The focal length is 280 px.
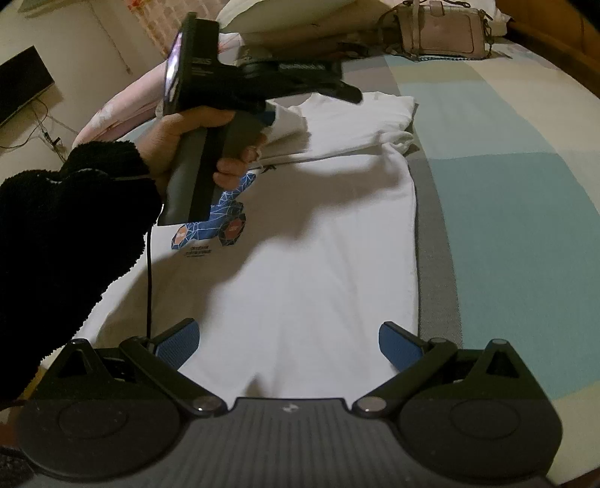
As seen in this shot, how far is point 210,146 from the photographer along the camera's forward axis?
0.21 metres

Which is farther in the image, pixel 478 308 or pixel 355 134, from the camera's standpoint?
pixel 355 134

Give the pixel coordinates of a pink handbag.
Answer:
[443, 32]

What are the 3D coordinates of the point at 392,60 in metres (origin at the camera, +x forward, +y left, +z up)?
(0.474, -0.229, 0.439)

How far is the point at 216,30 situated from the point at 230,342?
26.4 cm

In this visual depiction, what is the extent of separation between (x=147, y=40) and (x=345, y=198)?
2967 millimetres

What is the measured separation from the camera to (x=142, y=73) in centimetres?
202.3

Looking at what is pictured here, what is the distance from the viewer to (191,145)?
0.679 ft

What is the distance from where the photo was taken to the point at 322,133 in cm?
33.3

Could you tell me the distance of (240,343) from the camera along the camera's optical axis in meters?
0.20

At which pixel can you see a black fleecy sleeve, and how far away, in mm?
(63, 240), 167 mm

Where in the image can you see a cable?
[149, 277]

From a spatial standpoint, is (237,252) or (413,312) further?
(237,252)

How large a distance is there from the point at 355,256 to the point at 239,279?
4.01 inches

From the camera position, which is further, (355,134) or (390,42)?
(390,42)

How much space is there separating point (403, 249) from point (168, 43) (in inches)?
113.73

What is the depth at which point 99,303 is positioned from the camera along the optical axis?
307 mm

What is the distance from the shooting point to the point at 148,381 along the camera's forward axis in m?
0.07

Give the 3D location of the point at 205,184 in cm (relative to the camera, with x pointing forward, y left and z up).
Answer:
(22.0, 7.0, 6.2)

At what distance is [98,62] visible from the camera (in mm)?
1533
